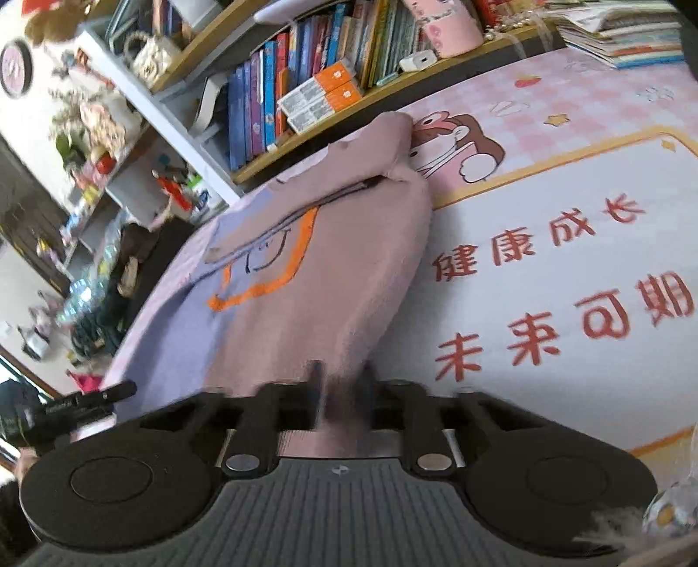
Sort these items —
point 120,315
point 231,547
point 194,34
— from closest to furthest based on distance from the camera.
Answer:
point 231,547, point 194,34, point 120,315

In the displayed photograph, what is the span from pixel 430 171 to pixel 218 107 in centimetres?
52.8

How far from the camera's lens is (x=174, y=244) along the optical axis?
0.743 metres

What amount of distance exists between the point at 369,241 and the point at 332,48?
47.3 cm

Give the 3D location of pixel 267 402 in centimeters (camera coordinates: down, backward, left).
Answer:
(2.8, -7.8, 1.8)

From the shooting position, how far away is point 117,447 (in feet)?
0.165

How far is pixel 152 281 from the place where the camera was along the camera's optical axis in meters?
0.671

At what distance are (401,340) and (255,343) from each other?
0.333ft

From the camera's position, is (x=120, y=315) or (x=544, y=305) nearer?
(x=544, y=305)

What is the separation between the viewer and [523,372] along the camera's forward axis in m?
0.118

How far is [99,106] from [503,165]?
0.785 m

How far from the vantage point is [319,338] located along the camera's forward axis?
17.1 cm

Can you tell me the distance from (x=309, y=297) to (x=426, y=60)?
0.447 m

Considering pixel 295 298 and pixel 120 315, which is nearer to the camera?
pixel 295 298

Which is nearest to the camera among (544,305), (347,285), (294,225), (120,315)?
(544,305)

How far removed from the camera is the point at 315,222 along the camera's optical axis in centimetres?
30.9

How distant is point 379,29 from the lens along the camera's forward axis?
16.79 inches

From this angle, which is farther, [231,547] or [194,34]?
[194,34]

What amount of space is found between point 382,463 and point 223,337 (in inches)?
8.76

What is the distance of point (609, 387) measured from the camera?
0.088 meters

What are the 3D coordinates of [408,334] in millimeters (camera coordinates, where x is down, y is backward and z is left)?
(23, -170, -37)

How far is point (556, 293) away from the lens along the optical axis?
0.424ft

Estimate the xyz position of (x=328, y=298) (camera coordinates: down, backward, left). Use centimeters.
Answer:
(0.4, -19.8, 0.6)
